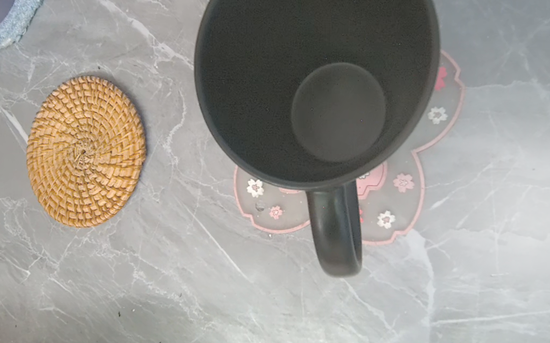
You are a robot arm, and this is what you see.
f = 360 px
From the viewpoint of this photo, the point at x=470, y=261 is 20 centimetres away.
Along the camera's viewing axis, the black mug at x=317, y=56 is 21 centimetres out.
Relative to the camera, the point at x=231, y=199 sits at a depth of 25 centimetres.
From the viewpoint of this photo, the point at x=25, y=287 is 29 centimetres away.
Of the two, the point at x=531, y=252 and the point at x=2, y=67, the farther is the point at x=2, y=67.
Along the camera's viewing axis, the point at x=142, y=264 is 26 centimetres out.
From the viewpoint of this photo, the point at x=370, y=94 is 21 centimetres away.
